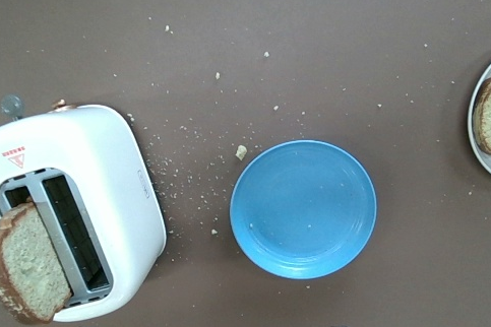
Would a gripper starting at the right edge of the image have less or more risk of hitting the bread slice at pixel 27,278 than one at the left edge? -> less
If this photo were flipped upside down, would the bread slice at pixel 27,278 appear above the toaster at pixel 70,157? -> yes
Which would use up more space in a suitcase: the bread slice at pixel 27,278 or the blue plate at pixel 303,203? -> the blue plate
